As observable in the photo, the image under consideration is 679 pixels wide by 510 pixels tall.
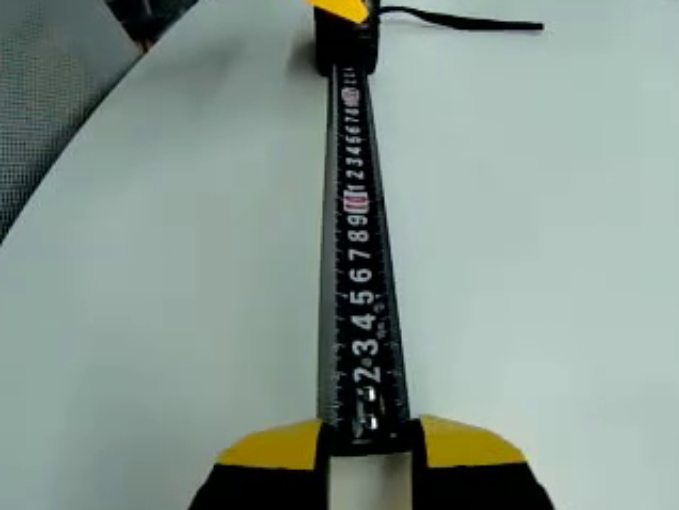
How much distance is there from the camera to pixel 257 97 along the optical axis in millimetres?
289

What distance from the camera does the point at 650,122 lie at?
0.791 ft

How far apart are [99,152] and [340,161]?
168 mm

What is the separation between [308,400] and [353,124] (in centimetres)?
14.8

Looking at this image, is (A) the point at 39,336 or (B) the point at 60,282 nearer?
(A) the point at 39,336

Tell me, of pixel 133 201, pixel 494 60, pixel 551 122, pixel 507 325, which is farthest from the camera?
pixel 494 60

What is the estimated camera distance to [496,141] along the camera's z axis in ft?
0.768

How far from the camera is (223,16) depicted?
437 millimetres

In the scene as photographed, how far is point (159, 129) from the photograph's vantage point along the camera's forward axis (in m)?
0.273

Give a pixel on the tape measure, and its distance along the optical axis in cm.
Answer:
(349, 33), 27.5 cm

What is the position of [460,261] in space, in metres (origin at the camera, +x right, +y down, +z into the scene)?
(0.049, 0.003, 0.179)

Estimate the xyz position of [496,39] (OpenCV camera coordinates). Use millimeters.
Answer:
(133, -183, 339)

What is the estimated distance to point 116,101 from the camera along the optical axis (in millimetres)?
313

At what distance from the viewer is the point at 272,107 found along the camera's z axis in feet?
0.908

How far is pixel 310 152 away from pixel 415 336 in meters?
0.123

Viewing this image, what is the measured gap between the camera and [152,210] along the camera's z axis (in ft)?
0.712

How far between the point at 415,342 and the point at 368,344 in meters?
0.022

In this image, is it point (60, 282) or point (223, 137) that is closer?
point (60, 282)
